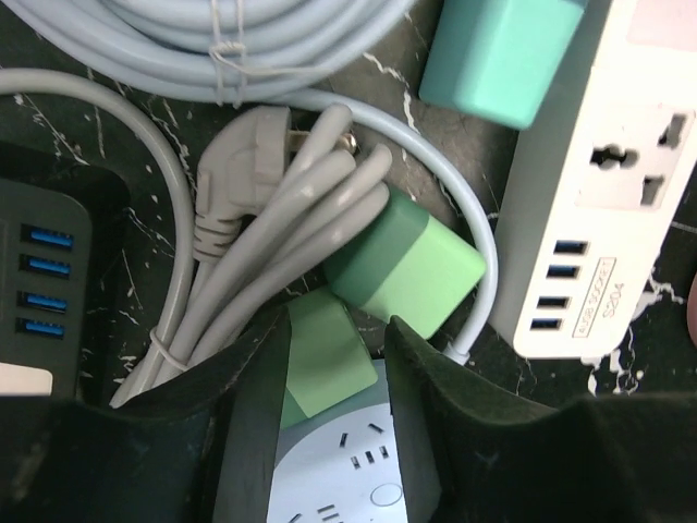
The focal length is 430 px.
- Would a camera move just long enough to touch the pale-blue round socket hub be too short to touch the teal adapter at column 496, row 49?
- No
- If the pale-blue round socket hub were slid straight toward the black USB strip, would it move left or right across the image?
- Left
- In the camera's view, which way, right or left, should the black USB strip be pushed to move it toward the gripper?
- Right
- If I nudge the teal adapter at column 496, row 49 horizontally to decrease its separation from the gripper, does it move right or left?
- Left
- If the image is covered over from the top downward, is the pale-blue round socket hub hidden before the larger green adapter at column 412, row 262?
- No
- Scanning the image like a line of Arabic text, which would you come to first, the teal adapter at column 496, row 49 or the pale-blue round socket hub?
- The teal adapter
